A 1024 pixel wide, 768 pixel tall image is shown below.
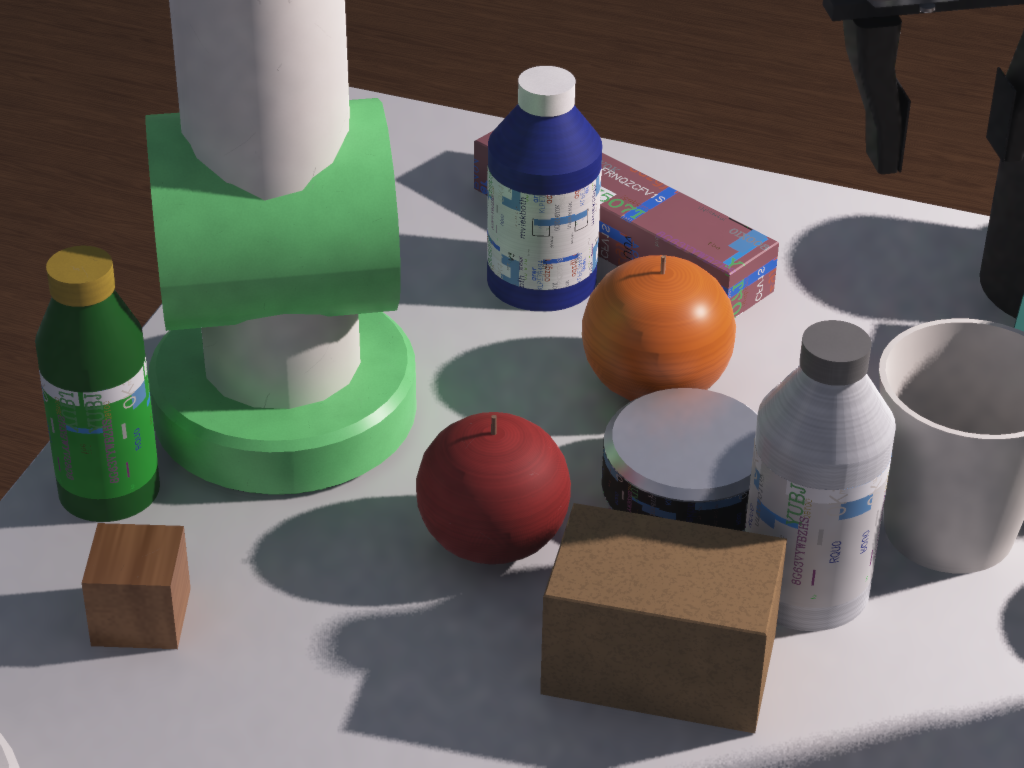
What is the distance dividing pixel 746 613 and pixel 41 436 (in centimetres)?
144.9

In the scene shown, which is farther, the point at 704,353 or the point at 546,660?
the point at 704,353

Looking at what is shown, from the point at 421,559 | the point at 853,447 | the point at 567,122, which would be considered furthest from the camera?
the point at 567,122

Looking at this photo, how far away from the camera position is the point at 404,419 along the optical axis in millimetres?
1121

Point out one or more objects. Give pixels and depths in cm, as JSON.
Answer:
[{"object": "box", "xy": [661, 617], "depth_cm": 95.0}, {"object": "cup", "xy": [946, 470], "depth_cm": 101.3}]

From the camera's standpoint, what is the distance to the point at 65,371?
3.368 feet

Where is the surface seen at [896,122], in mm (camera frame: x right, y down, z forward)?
(120, -81, 690)

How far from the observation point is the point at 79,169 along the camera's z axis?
2.667m

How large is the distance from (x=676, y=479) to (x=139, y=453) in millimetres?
259

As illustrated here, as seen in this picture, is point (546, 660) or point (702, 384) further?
point (702, 384)

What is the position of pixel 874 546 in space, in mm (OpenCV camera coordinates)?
(166, 75, 1018)

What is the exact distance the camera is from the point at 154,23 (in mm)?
2944

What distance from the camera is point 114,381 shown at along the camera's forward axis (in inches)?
40.71

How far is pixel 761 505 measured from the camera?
39.52 inches

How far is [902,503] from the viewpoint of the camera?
1.049 meters

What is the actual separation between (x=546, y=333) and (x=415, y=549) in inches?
7.29

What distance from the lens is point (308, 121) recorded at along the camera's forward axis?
3.305ft

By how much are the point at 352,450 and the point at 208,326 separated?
0.309 feet
